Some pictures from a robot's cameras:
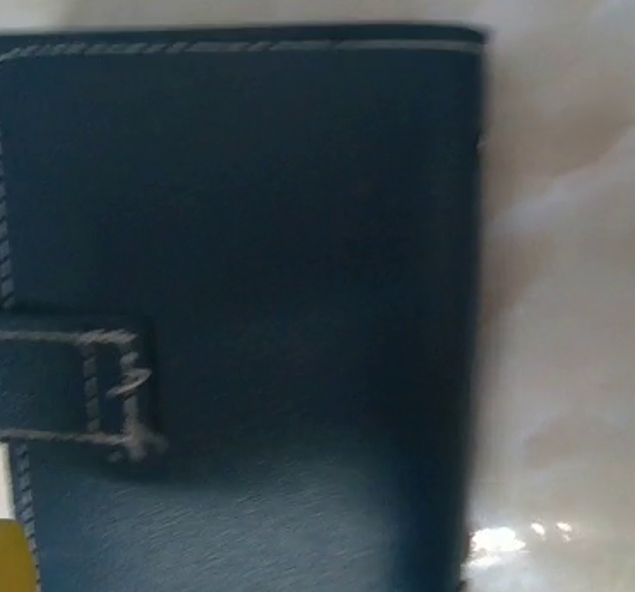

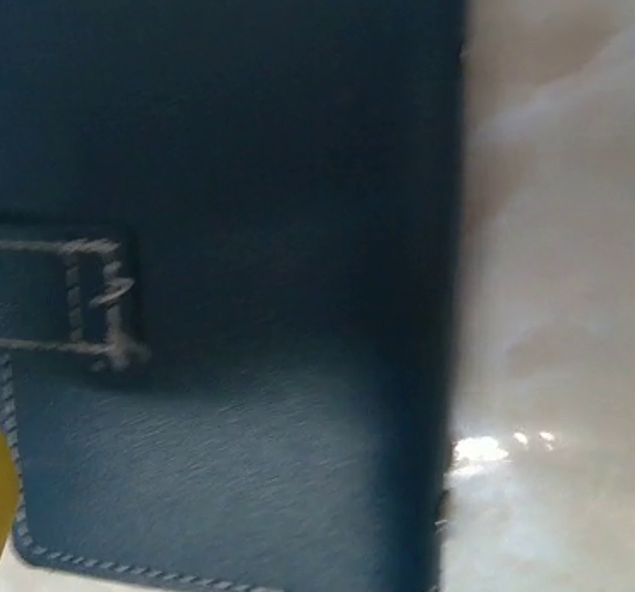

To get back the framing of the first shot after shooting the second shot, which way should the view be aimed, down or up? up
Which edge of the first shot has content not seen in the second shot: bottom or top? top
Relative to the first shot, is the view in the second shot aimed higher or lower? lower
